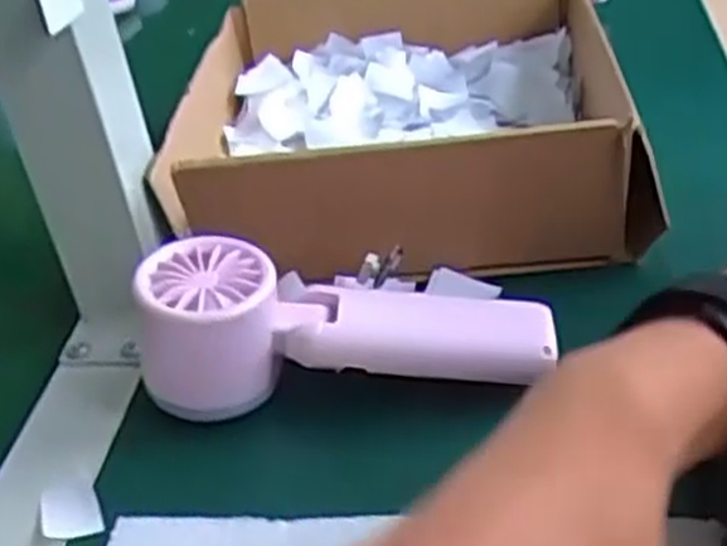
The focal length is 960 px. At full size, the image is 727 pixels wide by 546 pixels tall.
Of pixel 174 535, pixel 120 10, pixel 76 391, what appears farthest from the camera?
pixel 120 10

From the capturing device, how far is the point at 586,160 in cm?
41.3

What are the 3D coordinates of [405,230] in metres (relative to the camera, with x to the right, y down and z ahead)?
(0.019, -0.019, 0.431)

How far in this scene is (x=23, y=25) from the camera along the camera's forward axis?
36.1 cm

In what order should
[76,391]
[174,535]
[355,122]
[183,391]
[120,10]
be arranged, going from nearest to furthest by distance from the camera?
[174,535] → [183,391] → [76,391] → [355,122] → [120,10]

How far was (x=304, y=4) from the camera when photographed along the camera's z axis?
22.32 inches

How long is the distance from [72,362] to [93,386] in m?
0.020

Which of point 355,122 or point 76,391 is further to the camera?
point 355,122

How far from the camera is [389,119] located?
0.528 meters

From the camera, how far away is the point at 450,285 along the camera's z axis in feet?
1.460

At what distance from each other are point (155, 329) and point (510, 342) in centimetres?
13.7

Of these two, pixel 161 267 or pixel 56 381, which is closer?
pixel 161 267

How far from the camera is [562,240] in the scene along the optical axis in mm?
436

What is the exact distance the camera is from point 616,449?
0.252 m

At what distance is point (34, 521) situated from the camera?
14.11 inches

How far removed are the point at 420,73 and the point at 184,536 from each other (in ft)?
1.102

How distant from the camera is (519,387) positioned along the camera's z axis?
37.7cm

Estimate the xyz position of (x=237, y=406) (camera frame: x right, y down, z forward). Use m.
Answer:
(-0.050, 0.053, 0.385)

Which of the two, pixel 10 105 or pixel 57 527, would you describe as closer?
pixel 57 527

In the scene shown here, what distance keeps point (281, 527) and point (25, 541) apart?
9.5 cm

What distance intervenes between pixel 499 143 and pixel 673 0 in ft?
1.326

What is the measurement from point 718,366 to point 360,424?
16.9 cm

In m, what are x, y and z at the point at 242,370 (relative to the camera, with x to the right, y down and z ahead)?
(-0.047, 0.038, 0.377)
